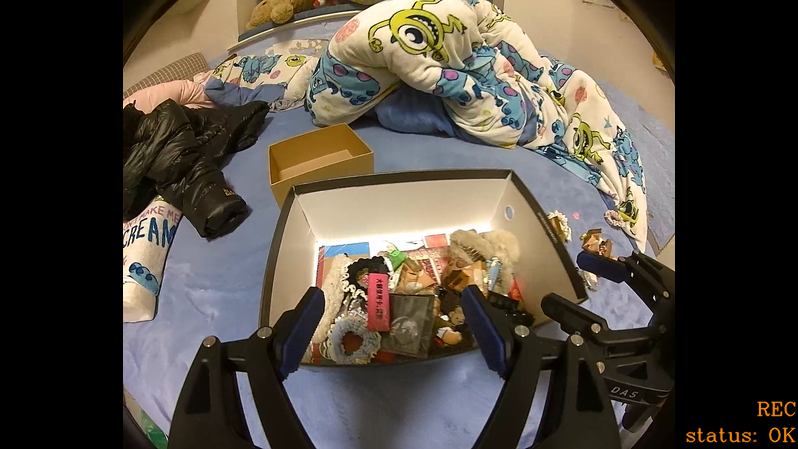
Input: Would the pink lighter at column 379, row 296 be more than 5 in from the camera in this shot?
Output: Yes.
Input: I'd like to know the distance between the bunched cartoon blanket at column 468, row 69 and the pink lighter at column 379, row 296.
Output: About 22.6 in.
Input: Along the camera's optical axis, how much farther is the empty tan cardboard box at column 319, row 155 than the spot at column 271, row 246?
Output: About 11.8 in.
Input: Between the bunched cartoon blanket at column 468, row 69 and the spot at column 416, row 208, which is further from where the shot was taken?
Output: The bunched cartoon blanket at column 468, row 69.
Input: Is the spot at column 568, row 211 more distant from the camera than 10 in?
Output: Yes.
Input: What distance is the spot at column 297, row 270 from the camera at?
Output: About 9.3 in.
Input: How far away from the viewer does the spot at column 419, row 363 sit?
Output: About 4.8 in.
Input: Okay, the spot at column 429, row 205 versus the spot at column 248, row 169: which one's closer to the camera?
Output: The spot at column 429, row 205.
